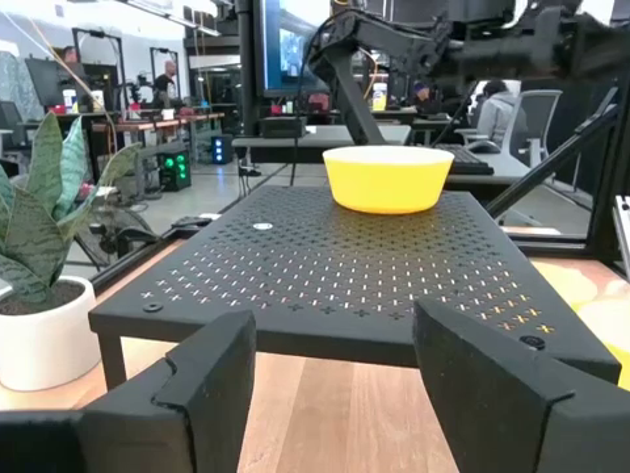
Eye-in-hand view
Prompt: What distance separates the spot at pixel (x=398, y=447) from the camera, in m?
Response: 0.321 m

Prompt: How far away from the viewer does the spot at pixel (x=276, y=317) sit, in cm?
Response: 19.8 cm

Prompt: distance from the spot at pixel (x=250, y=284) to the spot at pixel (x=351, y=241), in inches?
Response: 3.8 in

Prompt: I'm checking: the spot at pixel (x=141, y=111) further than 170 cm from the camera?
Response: yes

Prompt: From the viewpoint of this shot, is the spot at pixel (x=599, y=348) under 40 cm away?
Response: yes

